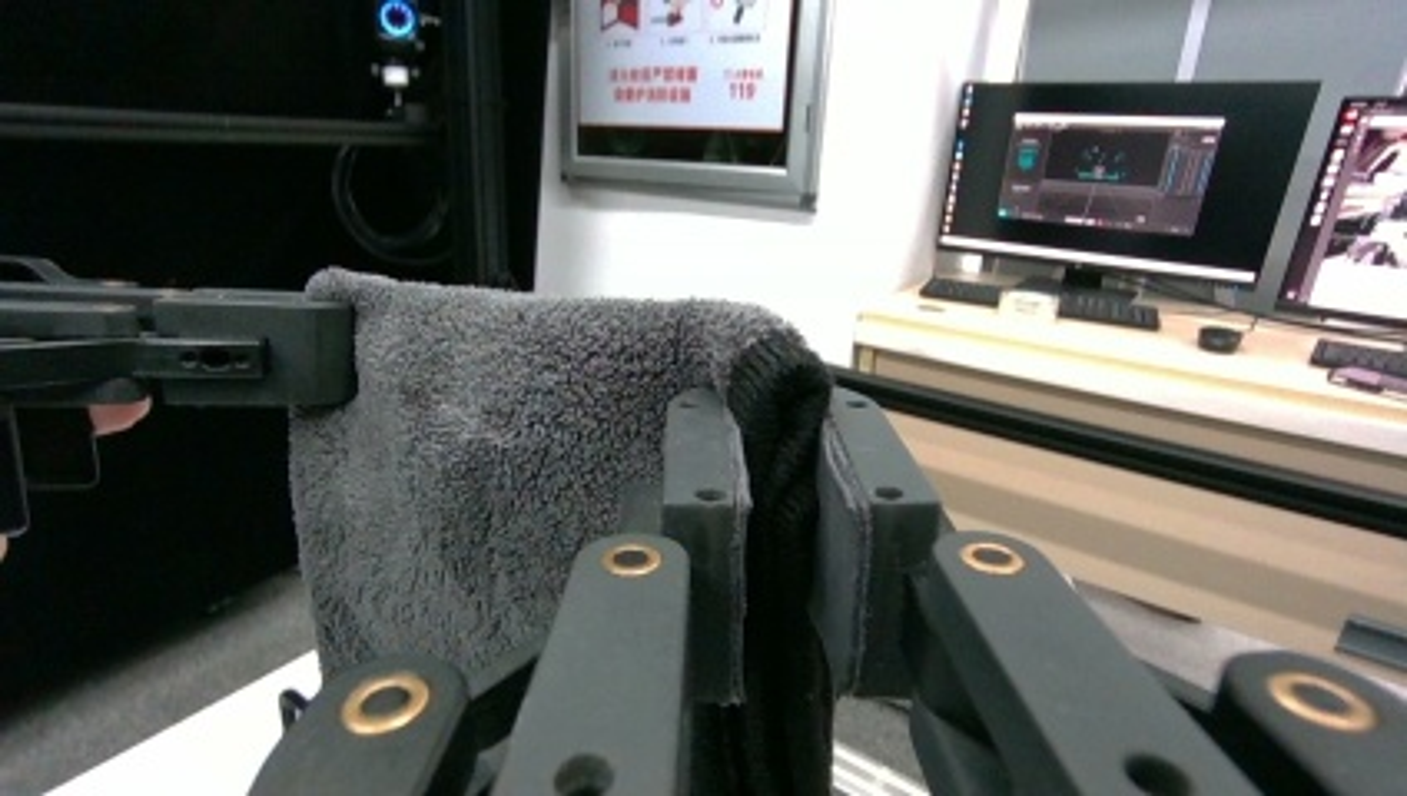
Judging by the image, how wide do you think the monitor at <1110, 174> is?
roughly 0.35 meters
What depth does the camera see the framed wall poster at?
roughly 1.39 meters
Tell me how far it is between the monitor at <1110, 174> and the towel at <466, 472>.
roughly 1.61 meters
